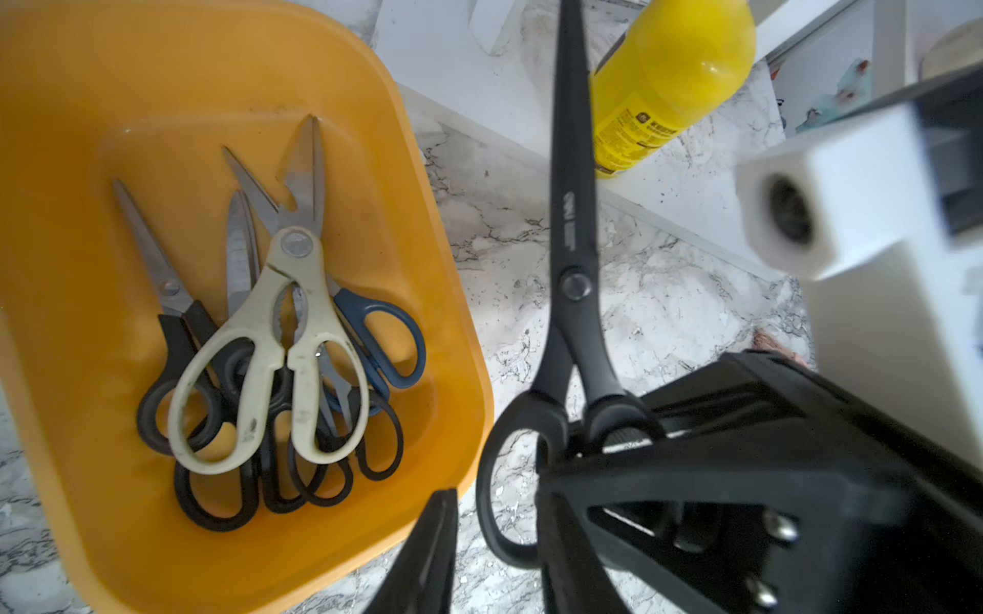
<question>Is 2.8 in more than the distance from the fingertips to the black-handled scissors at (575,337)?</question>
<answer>yes</answer>
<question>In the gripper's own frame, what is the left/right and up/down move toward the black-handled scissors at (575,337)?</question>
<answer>right by 0.9 in, up by 1.4 in</answer>
